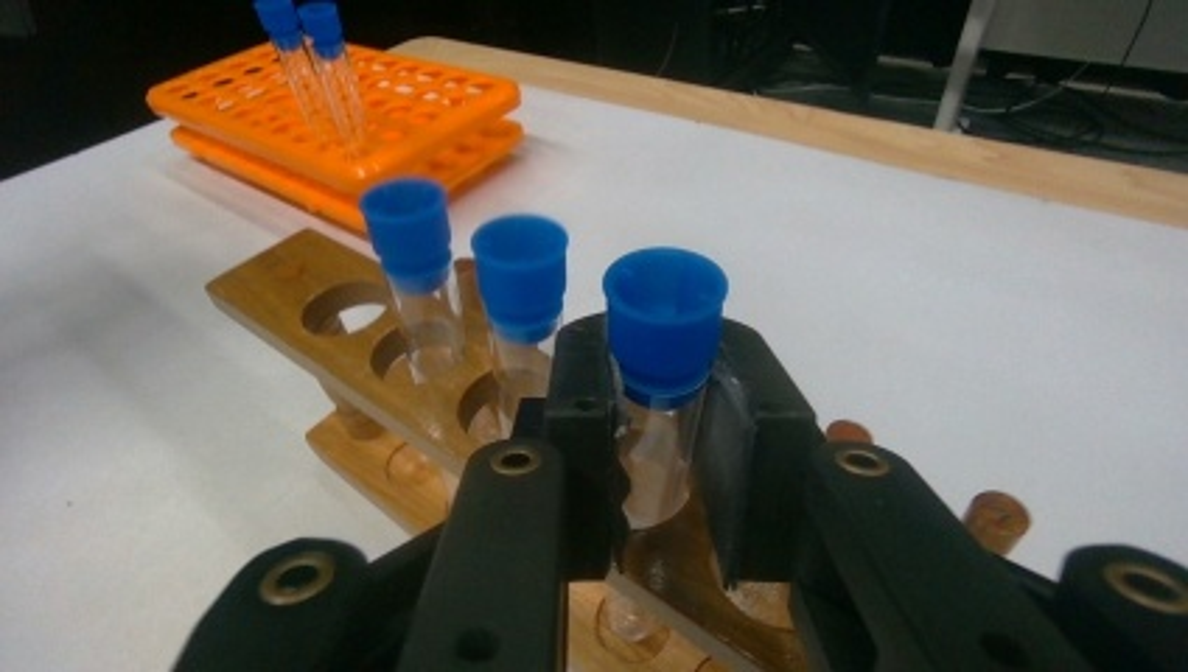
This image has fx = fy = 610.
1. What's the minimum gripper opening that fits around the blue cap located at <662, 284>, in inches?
Roughly 0.5 inches
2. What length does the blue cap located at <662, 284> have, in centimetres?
Roughly 2.0 centimetres
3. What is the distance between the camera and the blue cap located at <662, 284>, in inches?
Roughly 2.8 inches
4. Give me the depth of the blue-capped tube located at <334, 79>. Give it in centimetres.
Roughly 28.0 centimetres
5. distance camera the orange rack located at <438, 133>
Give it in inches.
Roughly 12.6 inches
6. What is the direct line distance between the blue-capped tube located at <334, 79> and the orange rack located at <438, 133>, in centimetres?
Roughly 5.7 centimetres
